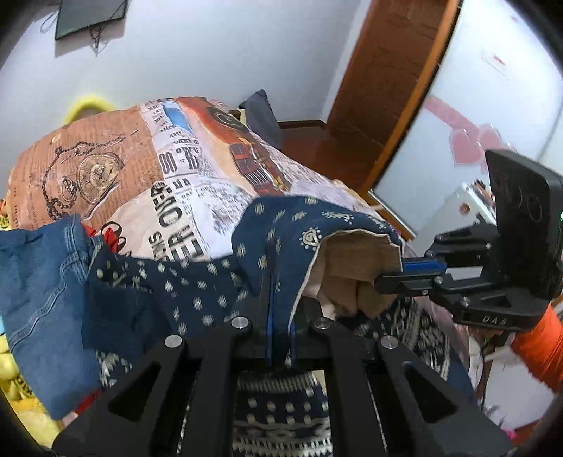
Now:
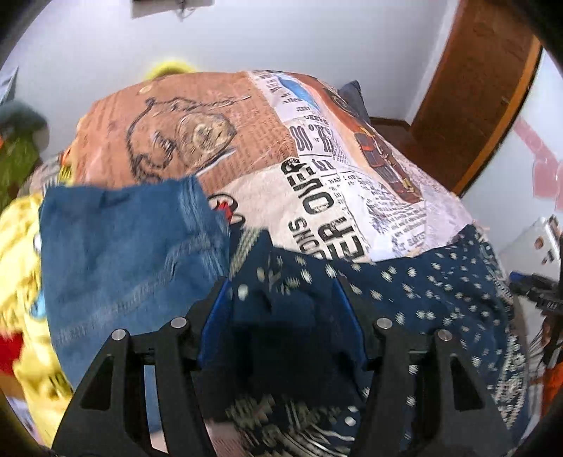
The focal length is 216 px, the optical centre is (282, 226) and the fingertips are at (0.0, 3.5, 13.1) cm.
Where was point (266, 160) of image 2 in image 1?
[139, 188]
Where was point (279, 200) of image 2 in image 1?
[147, 220]
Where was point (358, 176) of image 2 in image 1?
[212, 186]
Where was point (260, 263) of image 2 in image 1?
[100, 266]
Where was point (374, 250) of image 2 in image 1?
[213, 249]
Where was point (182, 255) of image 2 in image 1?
[65, 269]
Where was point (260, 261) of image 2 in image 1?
[100, 266]
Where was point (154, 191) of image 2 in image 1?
[52, 228]
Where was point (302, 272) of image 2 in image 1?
[140, 271]
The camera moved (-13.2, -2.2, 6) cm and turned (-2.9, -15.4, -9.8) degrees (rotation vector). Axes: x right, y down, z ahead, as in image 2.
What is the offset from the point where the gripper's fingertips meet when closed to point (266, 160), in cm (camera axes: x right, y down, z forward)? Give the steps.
Match in image 1: (139, 188)
Lens distortion: too large to triangulate
Estimated depth ≈ 34.3 cm
Right of the camera ≈ -2.7 cm
Down from the camera ≈ -10.8 cm
Offset = (right, down, depth) - fingertips = (-2.7, -10.8, 34.3) - (0.0, 3.5, 13.1) = (-2.7, -14.3, 21.2) cm
Between the fingers? no
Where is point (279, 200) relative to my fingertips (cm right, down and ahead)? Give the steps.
Match in image 1: (147, 220)
Lens distortion: too large to triangulate
Estimated depth ≈ 30.5 cm
Right of the camera = (x - centre x) · depth / focal length = (279 - 282) · 30.5 / 216 = -0.4 cm
Down from the camera = (y - centre y) · depth / focal length = (200 - 226) · 30.5 / 216 = -3.7 cm
Offset = (right, down, depth) - fingertips = (-0.4, -3.7, 30.5) - (0.0, 3.5, 13.1) = (-0.4, -7.2, 17.4) cm
Between the fingers? no
